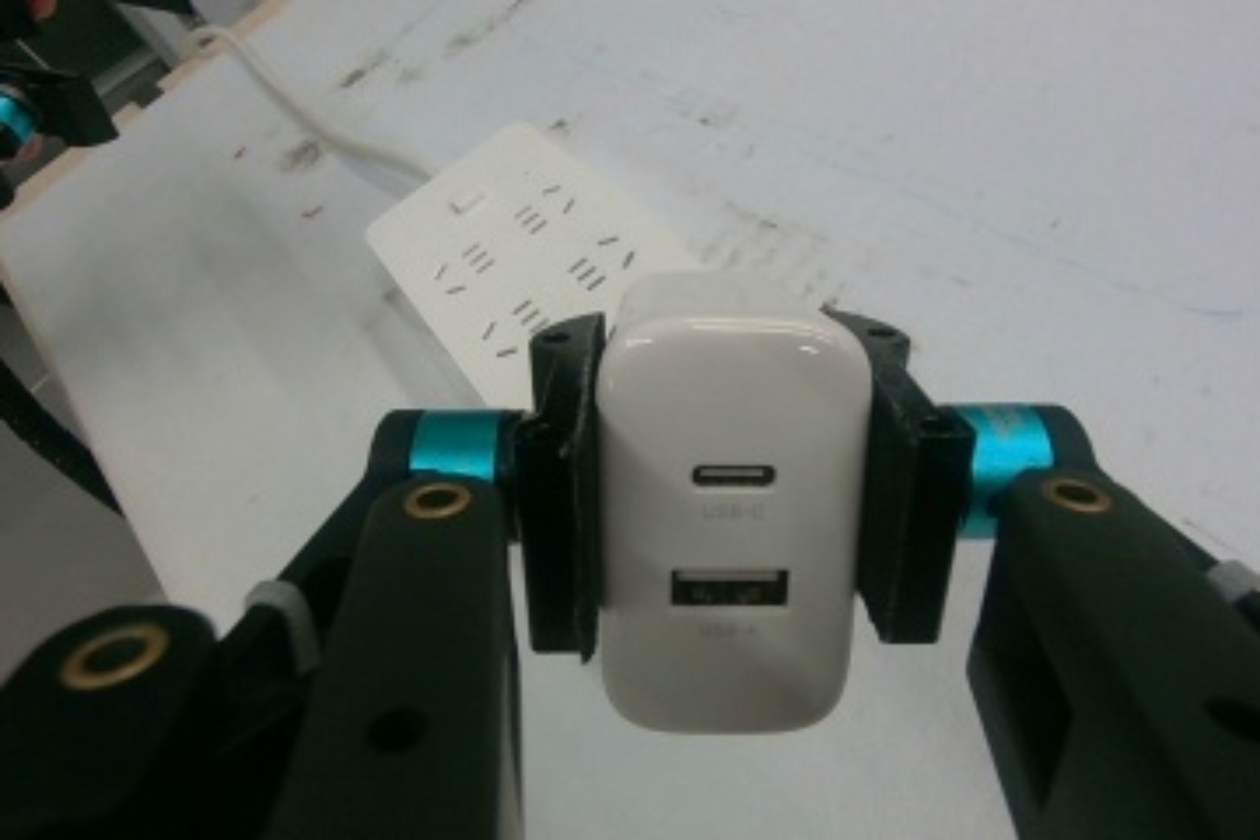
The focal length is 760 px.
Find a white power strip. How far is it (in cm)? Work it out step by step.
Location: (512, 246)
Edges: (434, 331), (605, 182)
Size in the image = √((605 - 434)² + (331 - 182)²) = 227 px
True size ≈ 8.6 cm
Depth = focal length · true size / size in the image = 760 · 8.6 / 227 = 28.8 cm
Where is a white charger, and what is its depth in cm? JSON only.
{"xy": [736, 376], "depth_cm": 9.2}
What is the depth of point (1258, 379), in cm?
21.4
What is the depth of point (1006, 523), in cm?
7.7
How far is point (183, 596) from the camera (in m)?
0.283
